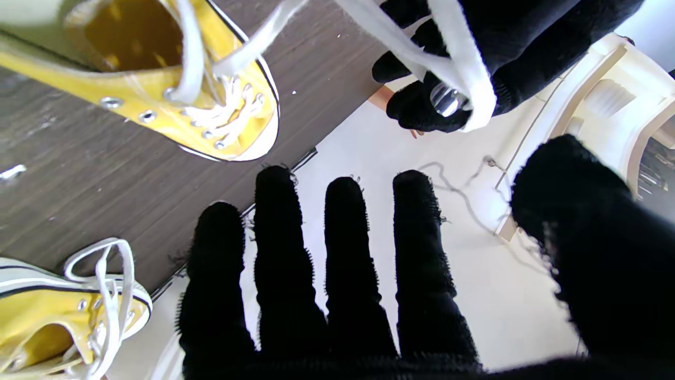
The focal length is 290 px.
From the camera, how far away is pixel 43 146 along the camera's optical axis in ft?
0.510

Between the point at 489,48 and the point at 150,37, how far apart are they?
0.138 meters

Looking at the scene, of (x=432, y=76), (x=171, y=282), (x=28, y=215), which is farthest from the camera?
(x=171, y=282)

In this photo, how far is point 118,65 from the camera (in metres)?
0.123

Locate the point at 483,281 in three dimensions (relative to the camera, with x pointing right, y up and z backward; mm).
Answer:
(248, -144, -479)

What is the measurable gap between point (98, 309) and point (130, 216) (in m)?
0.082

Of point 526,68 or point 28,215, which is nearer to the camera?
point 526,68

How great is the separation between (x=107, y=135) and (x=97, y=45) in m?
0.087

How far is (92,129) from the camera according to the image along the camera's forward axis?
0.172 meters

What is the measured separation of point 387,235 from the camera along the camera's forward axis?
499 millimetres

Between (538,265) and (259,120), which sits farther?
(538,265)

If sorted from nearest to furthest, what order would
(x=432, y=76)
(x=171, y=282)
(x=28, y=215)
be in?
(x=432, y=76)
(x=28, y=215)
(x=171, y=282)

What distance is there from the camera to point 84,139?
0.564 feet

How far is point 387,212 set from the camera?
51.7 centimetres

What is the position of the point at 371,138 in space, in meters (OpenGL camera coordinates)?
(0.073, 0.112, -0.574)

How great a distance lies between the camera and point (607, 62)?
0.712 metres

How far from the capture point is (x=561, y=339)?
45.5 centimetres

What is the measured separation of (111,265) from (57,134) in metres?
0.173

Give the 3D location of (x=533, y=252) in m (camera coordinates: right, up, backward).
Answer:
(0.356, -0.103, -0.514)

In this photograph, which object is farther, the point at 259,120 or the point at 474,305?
the point at 474,305

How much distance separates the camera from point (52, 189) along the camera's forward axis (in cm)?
17.8

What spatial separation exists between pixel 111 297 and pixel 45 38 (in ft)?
0.742

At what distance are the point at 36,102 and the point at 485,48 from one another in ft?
0.669
